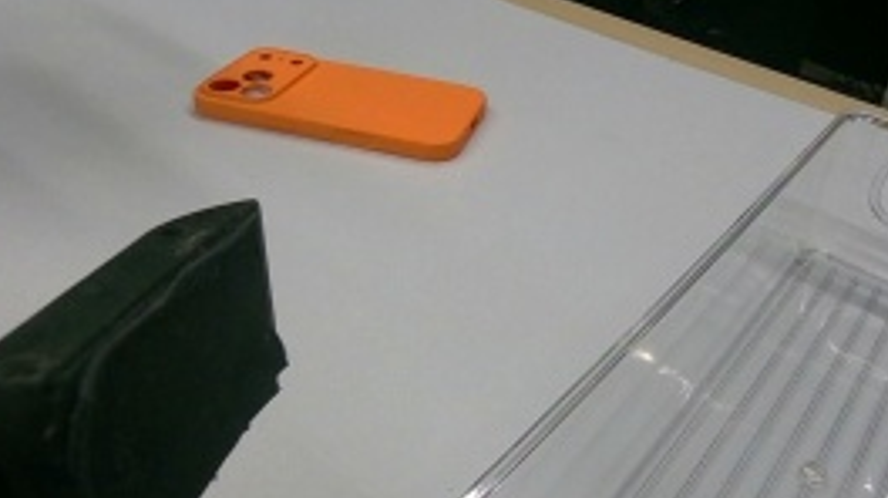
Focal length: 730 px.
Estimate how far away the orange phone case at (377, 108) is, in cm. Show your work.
True size ≈ 15.2 cm
Edges: (213, 76), (473, 128)
Apparent size = √((473 - 213)² + (128 - 76)²) = 265 px
Distance = focal length · true size / apparent size = 730 · 15.2 / 265 = 41.9 cm
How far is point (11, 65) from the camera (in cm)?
41.7
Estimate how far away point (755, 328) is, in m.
0.295
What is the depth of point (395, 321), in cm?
27.9
